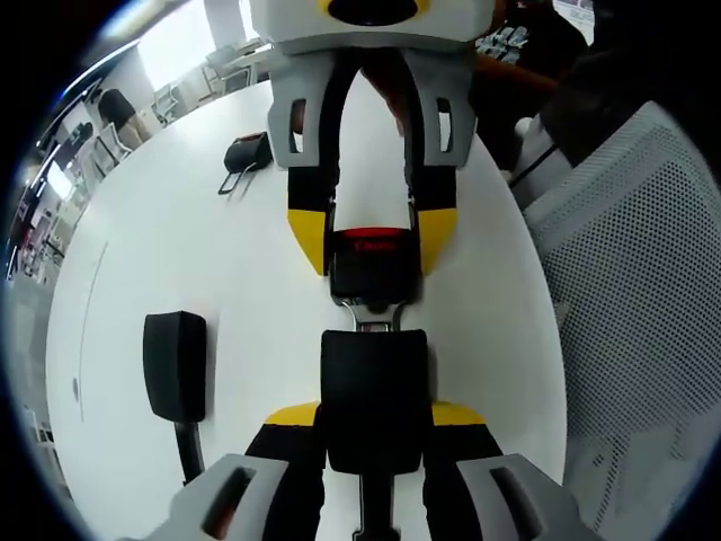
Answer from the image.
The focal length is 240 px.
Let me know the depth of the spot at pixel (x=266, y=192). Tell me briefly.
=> 7.3 inches.
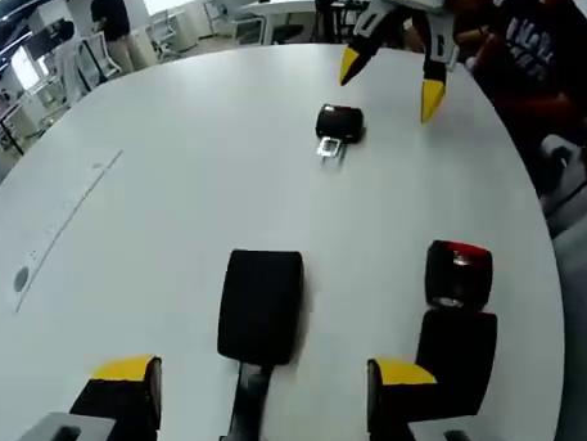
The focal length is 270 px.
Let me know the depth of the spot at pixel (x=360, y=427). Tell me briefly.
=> 5.2 inches.
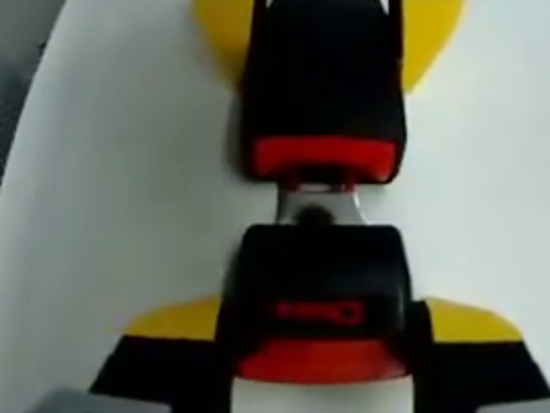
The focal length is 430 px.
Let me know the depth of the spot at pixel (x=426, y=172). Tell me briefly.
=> 5.7 inches.
